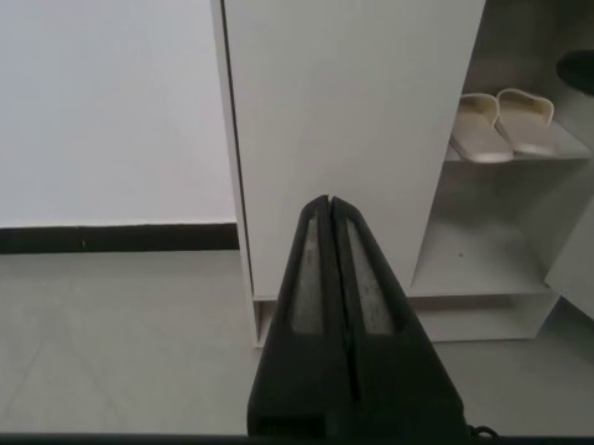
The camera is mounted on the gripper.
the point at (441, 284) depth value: 74.6 cm
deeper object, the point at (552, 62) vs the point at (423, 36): the point at (552, 62)
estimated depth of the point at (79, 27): 71.3 cm
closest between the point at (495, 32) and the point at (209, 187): the point at (495, 32)
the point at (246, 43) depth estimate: 43.8 cm
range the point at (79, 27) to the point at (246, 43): 45.4 cm
